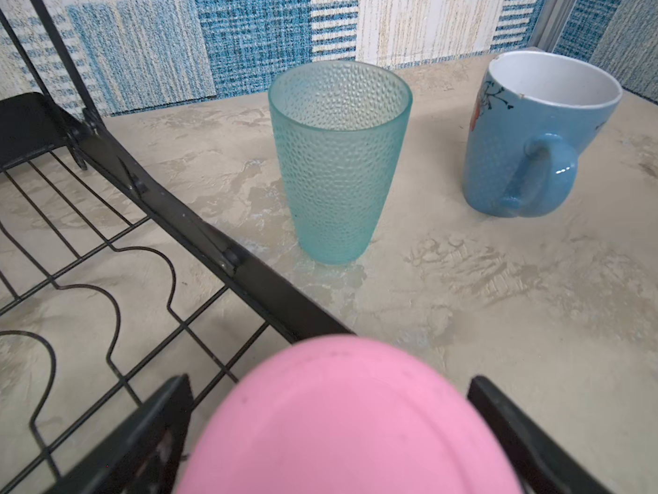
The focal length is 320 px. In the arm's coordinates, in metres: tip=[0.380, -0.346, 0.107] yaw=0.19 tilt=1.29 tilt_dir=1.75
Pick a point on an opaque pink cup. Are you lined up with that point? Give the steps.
Opaque pink cup: at (343, 425)
Spot straight below the gripper: (330, 393)
Error right in the image ~ 0.001 m
Error up in the image ~ -0.020 m
Image right, in the arm's axes = (cos(yaw), sin(yaw)) = (cos(0.19), sin(0.19)) = (0.982, 0.189)
Image up, in the arm's axes = (-sin(yaw), cos(yaw)) = (-0.189, 0.982)
Move = error right * image right + error up * image up = 0.001 * (0.982, 0.189) + (-0.020) * (-0.189, 0.982) = (0.005, -0.019) m
New position = tip + move = (0.380, -0.346) + (0.005, -0.019) = (0.385, -0.365) m
Length of the move = sqrt(0.005**2 + (-0.019)**2) = 0.01965 m
Lined up (within 0.02 m)? 0.01965 < 0.02, so yes
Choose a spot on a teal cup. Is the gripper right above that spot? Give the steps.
Teal cup: at (327, 184)
Spot straight below the gripper: (330, 393)
Error right in the image ~ -0.001 m
Error up in the image ~ 0.104 m
Image right, in the arm's axes = (cos(yaw), sin(yaw)) = (cos(0.19), sin(0.19)) = (0.982, 0.189)
Image up, in the arm's axes = (-sin(yaw), cos(yaw)) = (-0.189, 0.982)
Move = error right * image right + error up * image up = -0.001 * (0.982, 0.189) + 0.104 * (-0.189, 0.982) = (-0.021, 0.102) m
New position = tip + move = (0.380, -0.346) + (-0.021, 0.102) = (0.359, -0.244) m
Length of the move = sqrt((-0.021)**2 + 0.102**2) = 0.104 m
Lined up (within 0.02 m)? 0.104 >= 0.02, so no
